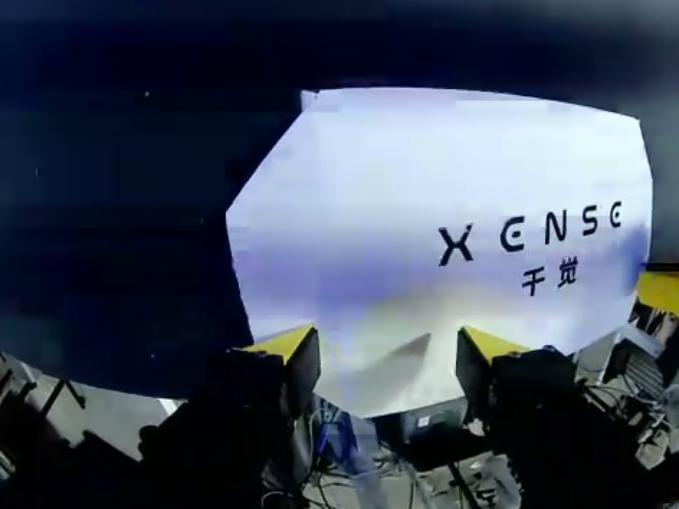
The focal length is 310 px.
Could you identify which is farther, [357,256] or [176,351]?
[176,351]

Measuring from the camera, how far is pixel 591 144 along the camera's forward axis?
10.8 centimetres

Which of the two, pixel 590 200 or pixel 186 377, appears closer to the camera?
pixel 590 200

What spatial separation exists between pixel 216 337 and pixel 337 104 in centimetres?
13.7

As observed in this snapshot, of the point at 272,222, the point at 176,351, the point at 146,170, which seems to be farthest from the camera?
the point at 176,351

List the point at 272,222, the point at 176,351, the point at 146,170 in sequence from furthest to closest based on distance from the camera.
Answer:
the point at 176,351 > the point at 146,170 > the point at 272,222

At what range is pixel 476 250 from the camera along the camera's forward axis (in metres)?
0.113

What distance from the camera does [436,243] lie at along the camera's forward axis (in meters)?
0.110

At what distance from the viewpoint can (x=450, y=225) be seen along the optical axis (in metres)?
0.109

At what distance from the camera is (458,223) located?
109mm

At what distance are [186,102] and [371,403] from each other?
0.535 feet

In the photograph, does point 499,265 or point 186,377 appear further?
point 186,377

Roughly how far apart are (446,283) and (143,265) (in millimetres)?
151

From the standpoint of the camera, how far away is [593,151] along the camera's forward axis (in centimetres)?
10.9

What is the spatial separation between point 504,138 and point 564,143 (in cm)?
3.9

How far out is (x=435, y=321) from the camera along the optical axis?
0.391ft

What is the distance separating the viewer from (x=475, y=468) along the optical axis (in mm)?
1798

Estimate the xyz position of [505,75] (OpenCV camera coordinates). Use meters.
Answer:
(0.089, -0.099, 0.128)

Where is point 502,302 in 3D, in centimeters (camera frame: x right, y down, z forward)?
(7.2, 2.3, 12.2)

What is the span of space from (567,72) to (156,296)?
287 mm

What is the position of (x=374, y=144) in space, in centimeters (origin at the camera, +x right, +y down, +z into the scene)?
(1.1, -3.7, 9.7)

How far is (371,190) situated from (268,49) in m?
0.084

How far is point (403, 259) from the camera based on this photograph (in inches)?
4.33
